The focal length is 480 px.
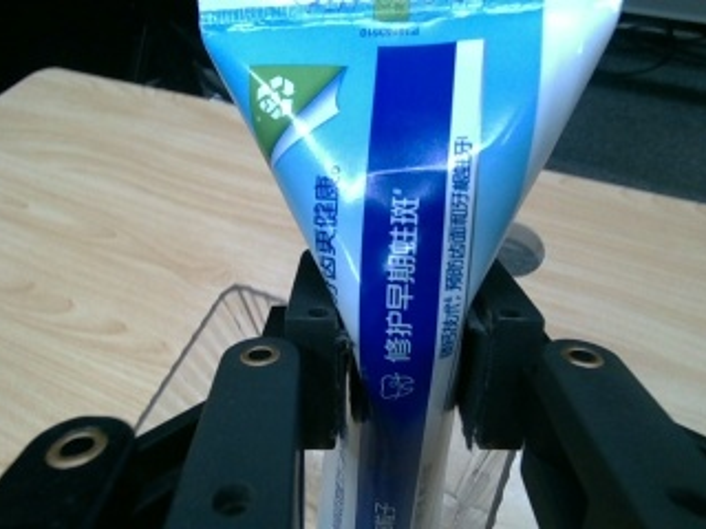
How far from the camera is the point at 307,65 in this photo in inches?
2.88

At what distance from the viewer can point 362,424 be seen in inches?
3.38

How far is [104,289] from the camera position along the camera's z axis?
332 millimetres

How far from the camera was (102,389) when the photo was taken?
28.5 centimetres

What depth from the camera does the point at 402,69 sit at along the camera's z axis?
7.1 cm

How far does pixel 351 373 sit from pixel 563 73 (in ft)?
0.19

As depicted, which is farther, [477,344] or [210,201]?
[210,201]

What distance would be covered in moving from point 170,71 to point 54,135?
1.05 meters

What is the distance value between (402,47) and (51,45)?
49.35 inches

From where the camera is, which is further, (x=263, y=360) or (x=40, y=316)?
(x=40, y=316)

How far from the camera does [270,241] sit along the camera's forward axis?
348mm

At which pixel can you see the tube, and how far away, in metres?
(407, 199), 0.073 metres

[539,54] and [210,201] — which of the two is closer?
[539,54]

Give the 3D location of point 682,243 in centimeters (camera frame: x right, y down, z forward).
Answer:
(21.6, -1.4, 31.2)

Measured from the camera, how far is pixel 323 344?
0.08 meters

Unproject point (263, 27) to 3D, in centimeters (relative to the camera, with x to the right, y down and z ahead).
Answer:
(-1.4, -3.7, 7.4)

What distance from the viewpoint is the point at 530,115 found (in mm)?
71

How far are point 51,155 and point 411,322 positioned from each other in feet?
1.55
